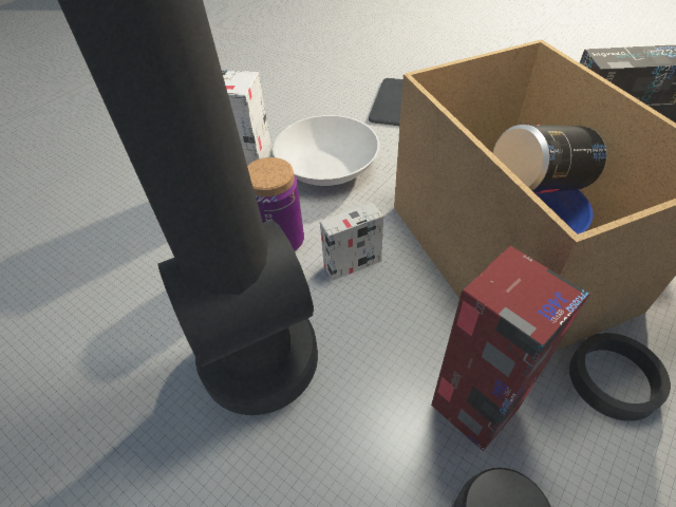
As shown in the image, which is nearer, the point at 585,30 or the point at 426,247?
the point at 426,247

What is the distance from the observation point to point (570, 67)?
56.9 centimetres

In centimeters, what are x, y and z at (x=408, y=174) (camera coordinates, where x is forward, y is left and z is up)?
(63.9, -9.6, 10.7)

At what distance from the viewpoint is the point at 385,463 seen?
1.576 ft

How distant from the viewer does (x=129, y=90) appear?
0.285 meters

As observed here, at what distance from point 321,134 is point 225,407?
0.499 metres

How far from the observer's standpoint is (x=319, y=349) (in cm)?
57.0

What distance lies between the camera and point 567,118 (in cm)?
59.9

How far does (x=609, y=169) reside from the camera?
56.2 cm

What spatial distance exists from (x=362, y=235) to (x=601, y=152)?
0.286 metres

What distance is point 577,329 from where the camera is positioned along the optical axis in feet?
1.734

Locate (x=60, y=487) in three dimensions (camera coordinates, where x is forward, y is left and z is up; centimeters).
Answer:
(47.7, 28.2, -23.8)

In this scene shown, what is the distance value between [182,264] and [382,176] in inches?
17.96

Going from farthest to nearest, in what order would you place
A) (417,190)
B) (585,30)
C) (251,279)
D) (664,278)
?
1. (585,30)
2. (417,190)
3. (664,278)
4. (251,279)

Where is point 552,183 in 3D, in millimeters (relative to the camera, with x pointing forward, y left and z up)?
(499, -229, 75)

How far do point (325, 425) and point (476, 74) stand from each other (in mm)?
465

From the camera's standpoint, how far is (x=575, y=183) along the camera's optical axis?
0.522 meters

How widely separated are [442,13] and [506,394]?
3.563 feet

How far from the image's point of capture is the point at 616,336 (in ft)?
1.768

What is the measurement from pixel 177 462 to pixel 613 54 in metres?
0.746

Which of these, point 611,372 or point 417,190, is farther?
point 417,190

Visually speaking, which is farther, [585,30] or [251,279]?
[585,30]

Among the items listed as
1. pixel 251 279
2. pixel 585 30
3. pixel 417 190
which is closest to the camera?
pixel 251 279
